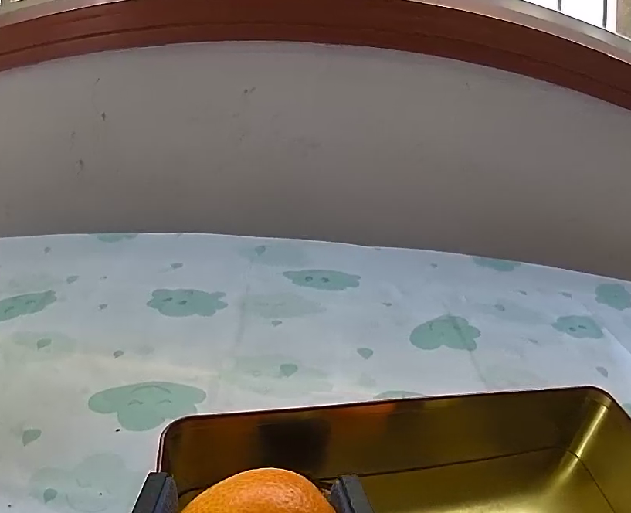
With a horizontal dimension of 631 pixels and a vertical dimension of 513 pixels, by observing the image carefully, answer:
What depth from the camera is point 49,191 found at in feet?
2.000

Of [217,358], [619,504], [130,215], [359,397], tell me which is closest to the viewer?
[619,504]

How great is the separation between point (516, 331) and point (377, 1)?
1.325ft

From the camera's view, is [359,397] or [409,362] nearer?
[359,397]

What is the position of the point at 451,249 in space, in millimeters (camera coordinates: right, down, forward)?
(185, -15, 634)

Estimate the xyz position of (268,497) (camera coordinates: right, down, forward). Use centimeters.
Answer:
(-0.9, 5.0, 9.0)

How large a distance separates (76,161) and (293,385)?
49.3 centimetres

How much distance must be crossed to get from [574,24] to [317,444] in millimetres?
740

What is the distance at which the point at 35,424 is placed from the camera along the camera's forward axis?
0.226 meters

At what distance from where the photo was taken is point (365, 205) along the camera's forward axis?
618 millimetres

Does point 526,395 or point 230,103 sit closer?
point 526,395

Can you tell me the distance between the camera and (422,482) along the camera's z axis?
0.217m

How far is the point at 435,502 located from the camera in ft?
0.676

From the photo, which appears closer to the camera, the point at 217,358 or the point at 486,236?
the point at 217,358

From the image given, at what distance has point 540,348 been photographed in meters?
0.356

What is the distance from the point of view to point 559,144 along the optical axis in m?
0.578

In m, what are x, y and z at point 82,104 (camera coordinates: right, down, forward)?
(-0.301, -0.221, 0.567)

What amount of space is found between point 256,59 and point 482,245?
379 millimetres

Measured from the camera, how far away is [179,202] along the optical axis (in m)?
0.619

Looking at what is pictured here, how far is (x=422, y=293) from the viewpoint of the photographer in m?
0.420

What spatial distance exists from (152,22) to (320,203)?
1.052ft

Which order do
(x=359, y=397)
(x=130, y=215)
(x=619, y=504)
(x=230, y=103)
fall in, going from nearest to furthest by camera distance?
(x=619, y=504) < (x=359, y=397) < (x=230, y=103) < (x=130, y=215)

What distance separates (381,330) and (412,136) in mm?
318
